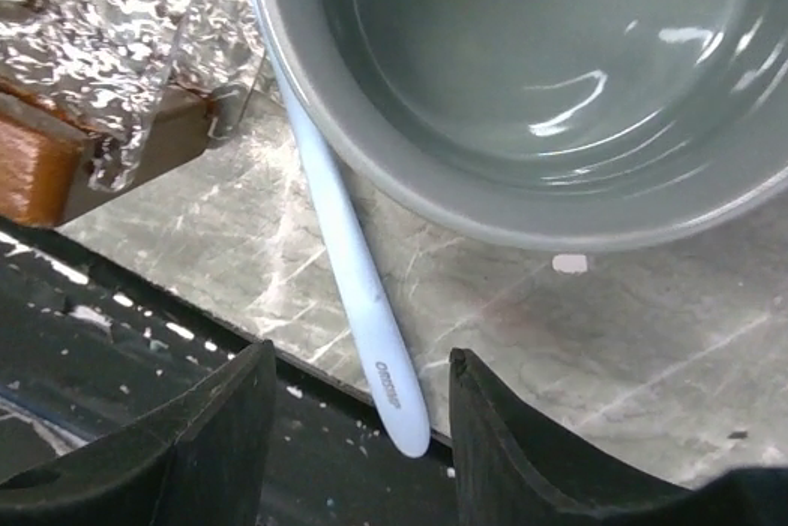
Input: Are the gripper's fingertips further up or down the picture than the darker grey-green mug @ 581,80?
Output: down
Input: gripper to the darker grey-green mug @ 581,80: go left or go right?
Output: right
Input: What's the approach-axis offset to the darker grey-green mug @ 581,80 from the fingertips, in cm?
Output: 6.1 cm
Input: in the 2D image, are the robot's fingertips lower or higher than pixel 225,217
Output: lower
